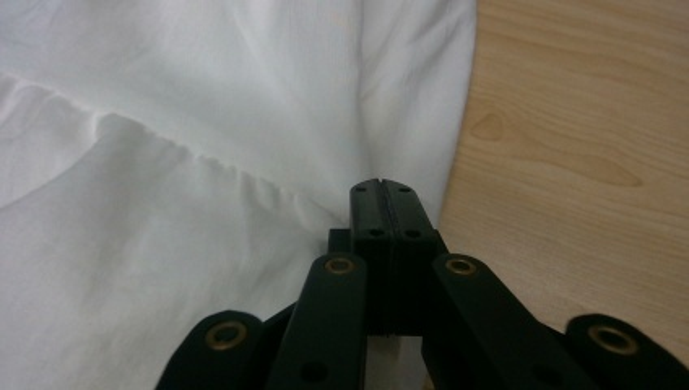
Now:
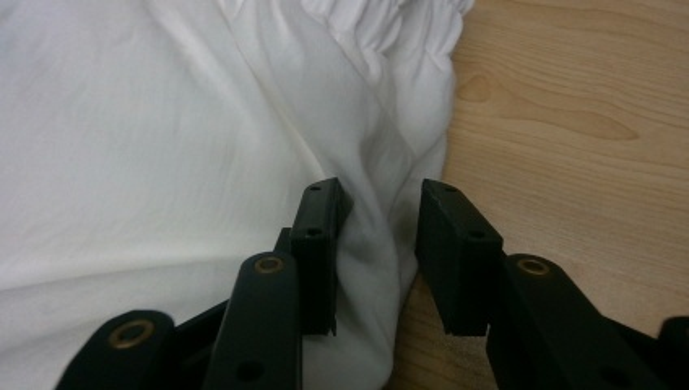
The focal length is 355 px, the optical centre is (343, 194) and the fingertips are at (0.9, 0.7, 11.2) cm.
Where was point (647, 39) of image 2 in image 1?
[649, 88]
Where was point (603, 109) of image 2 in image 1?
[609, 155]
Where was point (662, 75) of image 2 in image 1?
[663, 124]
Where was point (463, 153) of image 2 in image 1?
[477, 192]
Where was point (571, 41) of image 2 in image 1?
[578, 85]
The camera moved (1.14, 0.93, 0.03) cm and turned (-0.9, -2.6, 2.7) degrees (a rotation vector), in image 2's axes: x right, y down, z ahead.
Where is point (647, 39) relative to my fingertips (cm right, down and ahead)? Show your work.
In image 1: (649, 88)
Lens distortion: small
Corrected for the turn = (649, 88) rotated by (0.9, 2.6, -2.7) degrees = (674, 62)
Parallax in x = 674 - 647 = 27 px
Pixels from centre = 674 - 343 = 331 px
Depth = (focal length * move right - pixels from centre * move ahead) / parallax = (355 * 1.14 - 331 * 0.03) / 27 = (404.7 - 9.93) / 27 = 394.77 / 27 = 14.6 cm
Right of the camera = (x - centre x) * depth / focal length = (647 - 343) * 14.6 / 355 = 12.5 cm
Down from the camera = (y - centre y) * depth / focal length = (39 - 194) * 14.6 / 355 = -6.4 cm
Offset = (right, down, depth) - fingertips = (12.5, -6.4, 14.6) - (0.9, 0.7, 11.2) = (11.6, -7.1, 3.4) cm
Would closing now pinch that exact spot? no
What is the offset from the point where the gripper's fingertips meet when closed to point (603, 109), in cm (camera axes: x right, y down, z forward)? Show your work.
In image 1: (609, 155)
Lens distortion: small
Corrected for the turn = (609, 155) rotated by (0.9, 2.6, -2.7) degrees = (633, 134)
Parallax in x = 633 - 603 = 30 px
Pixels from centre = 633 - 343 = 290 px
Depth = (focal length * move right - pixels from centre * move ahead) / parallax = (355 * 1.14 - 290 * 0.03) / 30 = (404.7 - 8.7) / 30 = 396 / 30 = 13.2 cm
Right of the camera = (x - centre x) * depth / focal length = (603 - 343) * 13.2 / 355 = 9.7 cm
Down from the camera = (y - centre y) * depth / focal length = (109 - 194) * 13.2 / 355 = -3.2 cm
Offset = (right, down, depth) - fingertips = (9.7, -3.2, 13.2) - (0.9, 0.7, 11.2) = (8.8, -3.9, 2.0) cm
Would closing now pinch that exact spot? no
